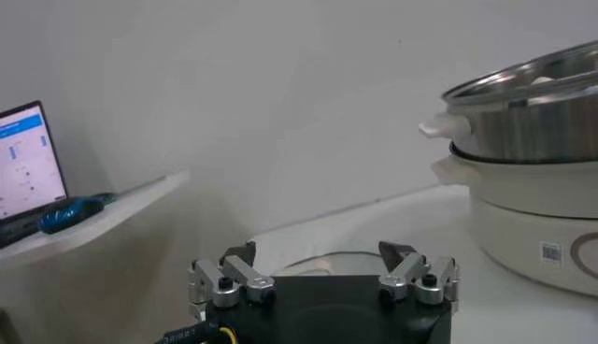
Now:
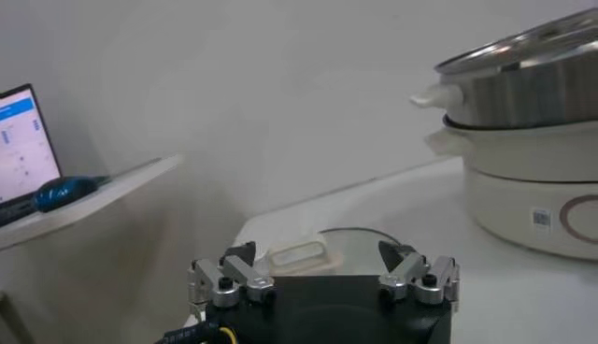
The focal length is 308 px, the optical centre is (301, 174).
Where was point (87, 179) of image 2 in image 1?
[93, 199]
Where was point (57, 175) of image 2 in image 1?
[62, 191]
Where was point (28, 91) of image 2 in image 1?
[37, 107]
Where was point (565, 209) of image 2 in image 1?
[576, 245]
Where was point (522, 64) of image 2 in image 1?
[530, 102]
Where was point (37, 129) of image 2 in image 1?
[45, 145]
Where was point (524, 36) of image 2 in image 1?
[530, 65]
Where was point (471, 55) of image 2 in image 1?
[478, 83]
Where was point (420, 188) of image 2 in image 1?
[425, 210]
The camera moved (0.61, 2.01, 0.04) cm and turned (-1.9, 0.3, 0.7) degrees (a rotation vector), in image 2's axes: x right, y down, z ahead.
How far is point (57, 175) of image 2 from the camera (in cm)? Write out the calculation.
Match in image 1: (62, 191)
Lens distortion: small
Without the rotation = (62, 191) rotated by (1.9, -0.3, -0.7) degrees = (60, 184)
Parallax in y = 184 - 175 = 9 px, too small to triangulate
Depth ≈ 70.6 cm
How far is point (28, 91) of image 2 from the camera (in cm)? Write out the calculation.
Match in image 1: (37, 107)
Lens distortion: small
Without the rotation = (37, 107) rotated by (1.9, -0.3, -0.7) degrees = (31, 99)
Parallax in y = 99 - 91 = 8 px, too small to triangulate
Depth ≈ 69.9 cm
